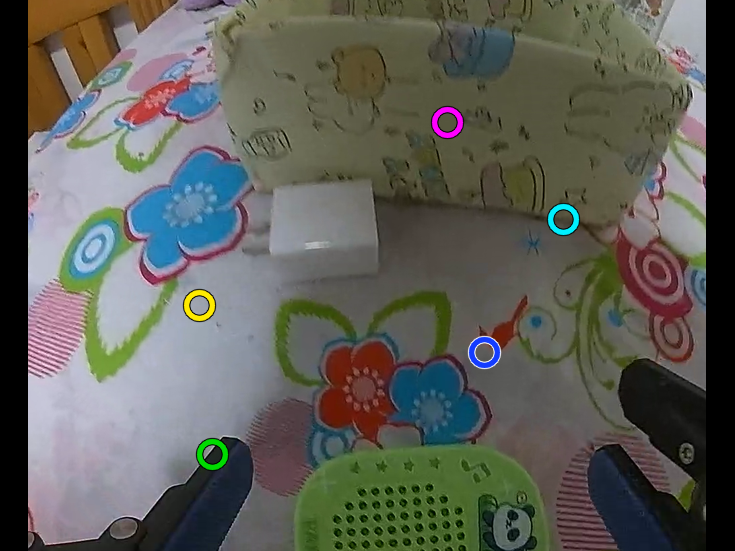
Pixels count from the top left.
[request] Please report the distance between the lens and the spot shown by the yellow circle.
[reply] I'd estimate 18.3 centimetres.
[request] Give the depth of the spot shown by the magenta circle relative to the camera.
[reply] Around 15.7 centimetres.
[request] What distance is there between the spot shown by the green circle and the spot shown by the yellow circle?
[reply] Around 10.0 centimetres.
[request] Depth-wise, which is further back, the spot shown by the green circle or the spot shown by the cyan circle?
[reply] The spot shown by the cyan circle lies farther out.
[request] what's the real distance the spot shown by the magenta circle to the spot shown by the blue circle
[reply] The distance is about 9.6 centimetres.
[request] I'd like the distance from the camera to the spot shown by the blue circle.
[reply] I'd say 16.5 centimetres.
